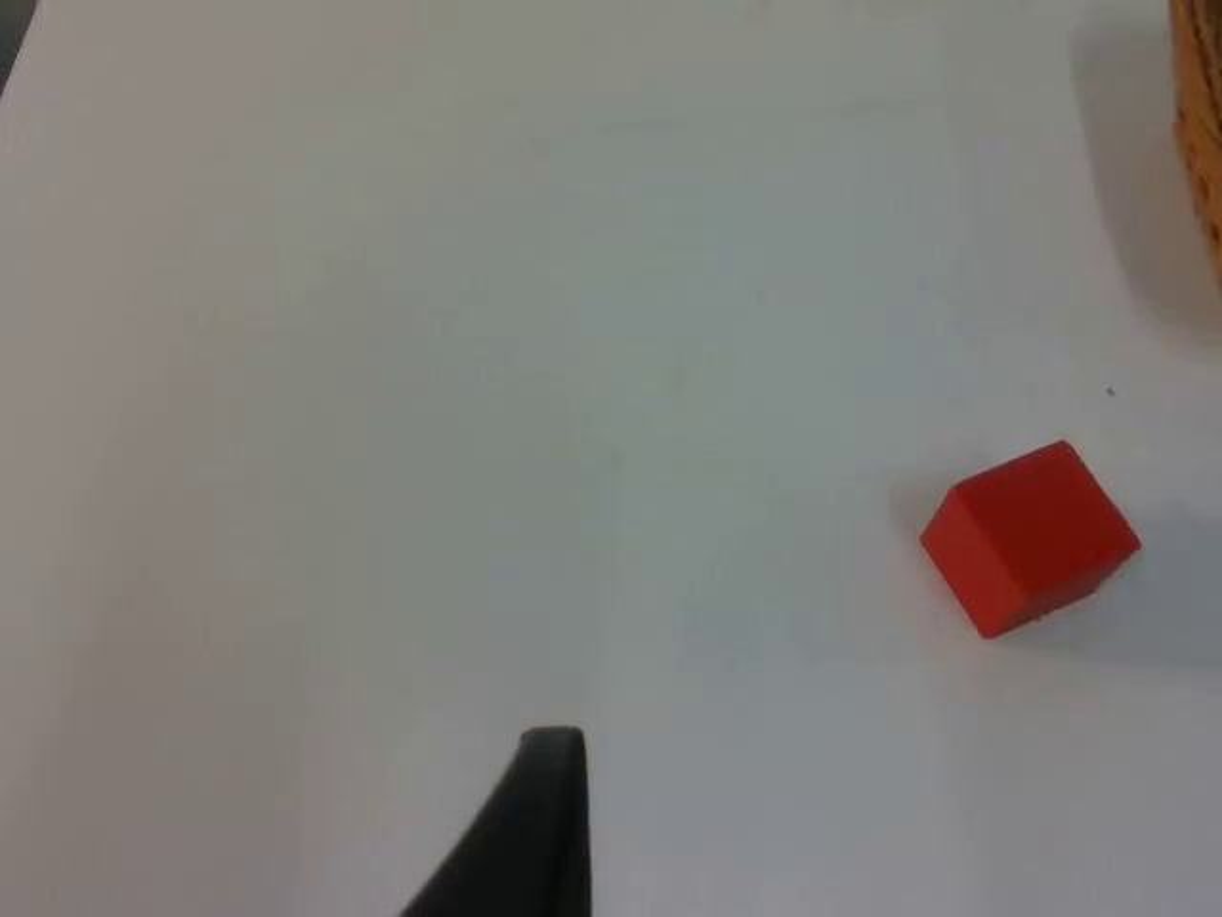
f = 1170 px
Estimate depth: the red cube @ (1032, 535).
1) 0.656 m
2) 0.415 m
2)
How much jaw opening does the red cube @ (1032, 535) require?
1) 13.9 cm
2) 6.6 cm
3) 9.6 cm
2)
